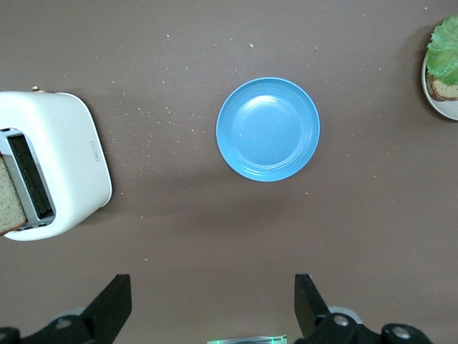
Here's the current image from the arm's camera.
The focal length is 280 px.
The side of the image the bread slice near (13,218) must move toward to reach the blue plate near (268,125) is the right.
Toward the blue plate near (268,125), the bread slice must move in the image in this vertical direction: up.
